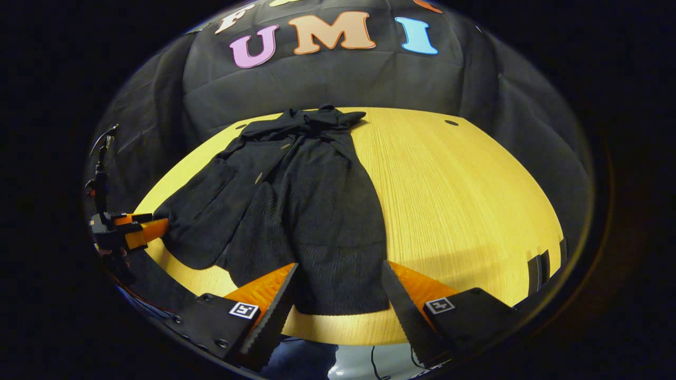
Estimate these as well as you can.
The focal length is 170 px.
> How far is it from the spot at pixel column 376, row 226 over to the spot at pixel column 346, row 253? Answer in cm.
4.6
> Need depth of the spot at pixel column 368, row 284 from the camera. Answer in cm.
13.5
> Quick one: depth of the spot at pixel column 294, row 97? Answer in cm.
63.6
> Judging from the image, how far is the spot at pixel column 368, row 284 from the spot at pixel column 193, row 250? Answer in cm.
21.5
